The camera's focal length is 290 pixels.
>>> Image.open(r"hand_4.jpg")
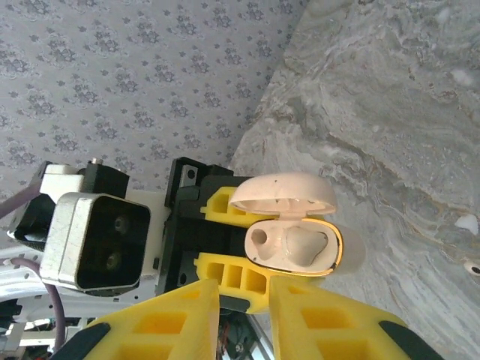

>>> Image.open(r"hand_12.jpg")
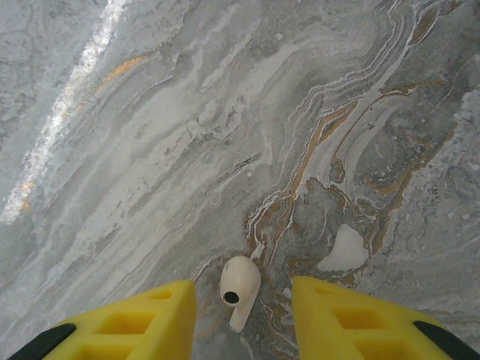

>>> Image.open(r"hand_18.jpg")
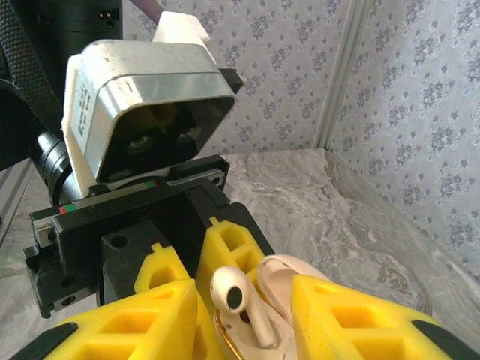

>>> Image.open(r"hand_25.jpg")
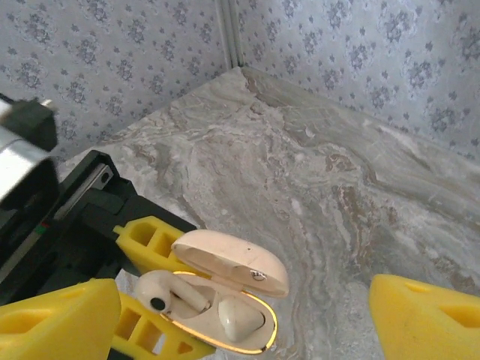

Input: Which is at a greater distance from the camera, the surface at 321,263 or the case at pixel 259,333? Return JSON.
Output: {"estimate": "surface at 321,263"}
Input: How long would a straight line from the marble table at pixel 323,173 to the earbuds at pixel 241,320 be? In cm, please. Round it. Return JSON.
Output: {"estimate_cm": 41}
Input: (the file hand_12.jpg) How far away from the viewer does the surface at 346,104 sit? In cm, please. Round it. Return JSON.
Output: {"estimate_cm": 11}
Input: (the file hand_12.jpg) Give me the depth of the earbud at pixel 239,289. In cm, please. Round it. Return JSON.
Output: {"estimate_cm": 10}
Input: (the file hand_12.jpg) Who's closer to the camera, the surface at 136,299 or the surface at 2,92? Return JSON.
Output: {"estimate": "surface at 136,299"}
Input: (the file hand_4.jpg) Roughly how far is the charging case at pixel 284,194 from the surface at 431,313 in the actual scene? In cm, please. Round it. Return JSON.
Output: {"estimate_cm": 29}
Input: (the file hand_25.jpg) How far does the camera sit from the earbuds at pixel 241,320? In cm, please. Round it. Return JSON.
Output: {"estimate_cm": 11}
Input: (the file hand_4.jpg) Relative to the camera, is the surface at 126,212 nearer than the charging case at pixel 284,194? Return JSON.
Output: {"estimate": false}
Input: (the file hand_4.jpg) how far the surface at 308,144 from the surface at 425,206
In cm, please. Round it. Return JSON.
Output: {"estimate_cm": 24}
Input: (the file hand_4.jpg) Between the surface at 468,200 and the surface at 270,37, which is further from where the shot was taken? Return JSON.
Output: {"estimate": "surface at 270,37"}
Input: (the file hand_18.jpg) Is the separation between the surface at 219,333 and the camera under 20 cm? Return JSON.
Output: {"estimate": true}
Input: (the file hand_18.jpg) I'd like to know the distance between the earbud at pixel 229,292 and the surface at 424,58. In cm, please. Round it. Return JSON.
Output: {"estimate_cm": 65}
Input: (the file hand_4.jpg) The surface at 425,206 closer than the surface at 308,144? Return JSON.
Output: {"estimate": true}
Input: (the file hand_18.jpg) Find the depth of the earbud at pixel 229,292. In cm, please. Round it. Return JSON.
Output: {"estimate_cm": 9}
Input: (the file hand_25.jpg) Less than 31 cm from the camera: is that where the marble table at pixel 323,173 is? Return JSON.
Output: {"estimate": false}
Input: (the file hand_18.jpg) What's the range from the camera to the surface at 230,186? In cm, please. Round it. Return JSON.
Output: {"estimate_cm": 63}
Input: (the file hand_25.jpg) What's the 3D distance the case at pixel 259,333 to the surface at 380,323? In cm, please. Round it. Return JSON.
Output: {"estimate_cm": 5}
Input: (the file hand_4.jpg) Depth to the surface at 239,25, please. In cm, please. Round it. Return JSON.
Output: {"estimate_cm": 70}
